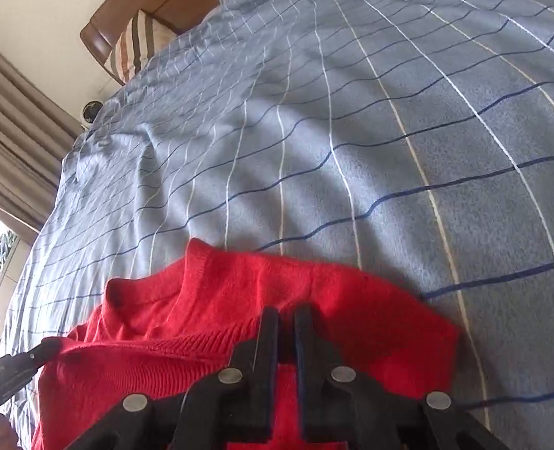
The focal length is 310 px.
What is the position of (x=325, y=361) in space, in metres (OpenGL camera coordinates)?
(0.014, -0.040, -0.084)

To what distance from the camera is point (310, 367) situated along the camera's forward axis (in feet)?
0.27

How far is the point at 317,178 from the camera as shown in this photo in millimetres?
191

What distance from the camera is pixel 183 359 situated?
156mm

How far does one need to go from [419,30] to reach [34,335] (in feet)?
2.38

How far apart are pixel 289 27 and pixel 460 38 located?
1.256 ft

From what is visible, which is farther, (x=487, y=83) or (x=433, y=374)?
(x=487, y=83)

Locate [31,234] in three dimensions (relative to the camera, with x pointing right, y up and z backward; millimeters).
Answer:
(-1603, -40, -1529)

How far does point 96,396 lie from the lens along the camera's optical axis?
191mm

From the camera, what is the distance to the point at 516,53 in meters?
0.14

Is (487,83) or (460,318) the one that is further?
(487,83)

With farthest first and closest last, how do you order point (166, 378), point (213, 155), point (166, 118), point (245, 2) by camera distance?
point (245, 2) > point (166, 118) > point (213, 155) > point (166, 378)

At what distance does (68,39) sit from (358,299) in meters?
2.24

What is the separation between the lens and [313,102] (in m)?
0.25

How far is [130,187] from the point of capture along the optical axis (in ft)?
1.49

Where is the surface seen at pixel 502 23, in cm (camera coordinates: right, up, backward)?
(19.2, 17.7, -16.6)

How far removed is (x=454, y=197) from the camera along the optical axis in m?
0.13

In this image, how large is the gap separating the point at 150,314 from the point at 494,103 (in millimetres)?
283

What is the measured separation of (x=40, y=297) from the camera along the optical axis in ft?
1.52

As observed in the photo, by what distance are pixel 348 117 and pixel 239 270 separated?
13.1 cm

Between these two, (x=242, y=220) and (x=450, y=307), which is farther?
(x=242, y=220)

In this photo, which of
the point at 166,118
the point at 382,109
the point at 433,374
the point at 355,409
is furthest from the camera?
the point at 166,118

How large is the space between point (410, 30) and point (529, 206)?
9.67 inches
